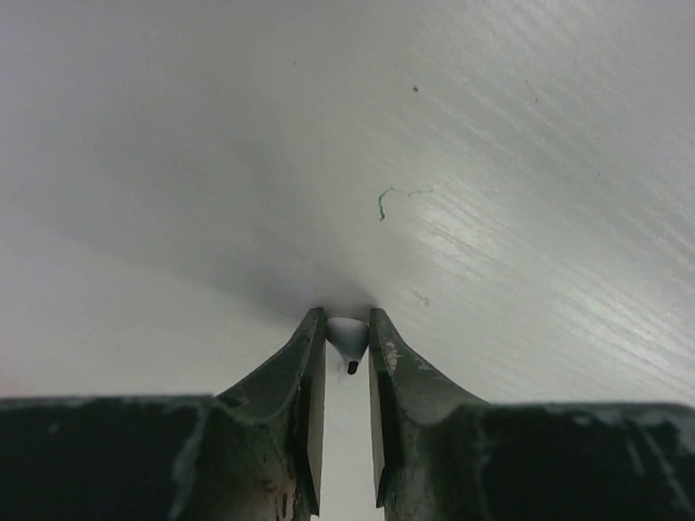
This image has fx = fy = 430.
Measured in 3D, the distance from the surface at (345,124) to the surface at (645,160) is 8.4 cm.
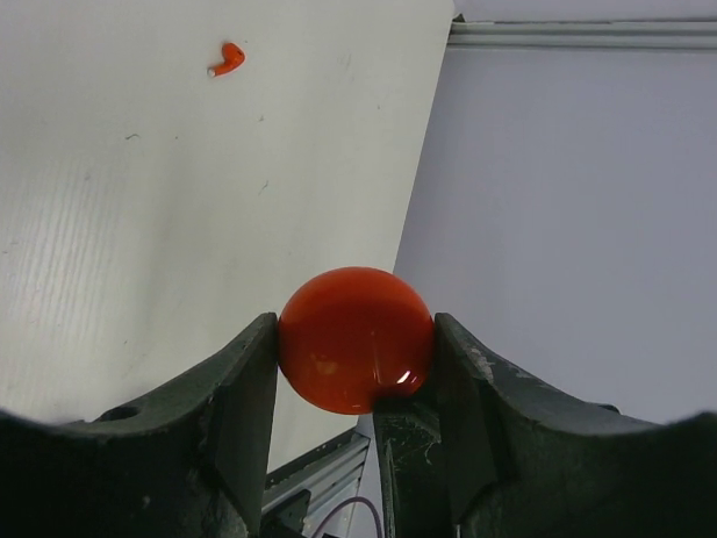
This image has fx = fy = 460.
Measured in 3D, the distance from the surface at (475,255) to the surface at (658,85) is 36.6 cm.
